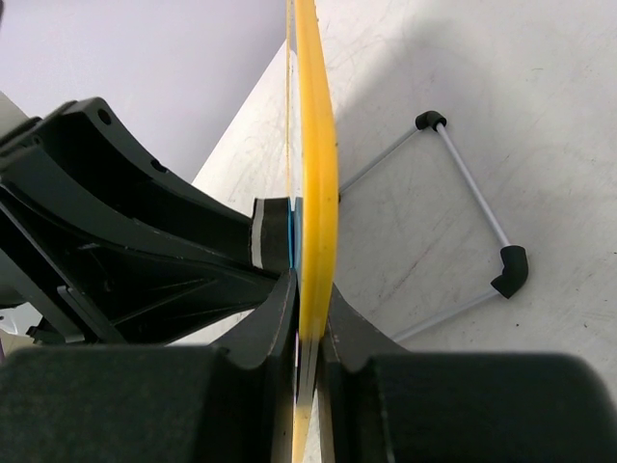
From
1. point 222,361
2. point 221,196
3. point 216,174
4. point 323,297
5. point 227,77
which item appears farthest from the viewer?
point 227,77

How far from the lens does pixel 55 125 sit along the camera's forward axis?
0.15m

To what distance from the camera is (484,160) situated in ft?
0.74

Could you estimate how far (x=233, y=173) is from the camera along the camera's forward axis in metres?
0.58

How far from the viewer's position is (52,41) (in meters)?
0.63

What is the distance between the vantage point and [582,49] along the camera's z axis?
20.7 centimetres

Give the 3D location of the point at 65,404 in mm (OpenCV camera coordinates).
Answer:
(-21, 14, 32)

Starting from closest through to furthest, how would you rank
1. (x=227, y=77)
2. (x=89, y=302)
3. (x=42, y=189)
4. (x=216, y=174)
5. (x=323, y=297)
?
(x=323, y=297) → (x=42, y=189) → (x=89, y=302) → (x=216, y=174) → (x=227, y=77)

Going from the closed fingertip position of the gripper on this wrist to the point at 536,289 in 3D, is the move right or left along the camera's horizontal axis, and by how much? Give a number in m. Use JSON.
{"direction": "right", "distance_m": 0.106}

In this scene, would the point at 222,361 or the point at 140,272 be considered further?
the point at 140,272

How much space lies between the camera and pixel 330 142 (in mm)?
71

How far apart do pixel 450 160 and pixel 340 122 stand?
166 millimetres

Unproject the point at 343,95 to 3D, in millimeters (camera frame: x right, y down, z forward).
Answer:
(37, -154, 408)

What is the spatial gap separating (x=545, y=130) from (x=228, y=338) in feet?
0.67

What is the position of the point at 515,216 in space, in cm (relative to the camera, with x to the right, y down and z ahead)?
(10.8, -1.1, 19.6)

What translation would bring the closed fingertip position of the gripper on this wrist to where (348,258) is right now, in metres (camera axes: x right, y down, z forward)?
(0.031, -0.002, 0.135)

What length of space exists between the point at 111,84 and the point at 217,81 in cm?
19.2

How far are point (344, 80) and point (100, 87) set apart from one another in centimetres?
50.5

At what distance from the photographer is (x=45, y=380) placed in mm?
33

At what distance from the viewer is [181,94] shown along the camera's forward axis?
28.68 inches

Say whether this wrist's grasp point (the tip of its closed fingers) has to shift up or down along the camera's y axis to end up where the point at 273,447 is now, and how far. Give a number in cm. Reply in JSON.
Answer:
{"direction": "down", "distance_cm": 1.9}

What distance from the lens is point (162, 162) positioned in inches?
30.61

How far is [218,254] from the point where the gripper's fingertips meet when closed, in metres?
0.04

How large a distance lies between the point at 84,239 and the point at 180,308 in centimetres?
5.3

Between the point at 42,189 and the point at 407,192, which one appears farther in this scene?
the point at 407,192

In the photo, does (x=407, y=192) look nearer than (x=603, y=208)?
No

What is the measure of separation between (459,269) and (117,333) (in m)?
0.17
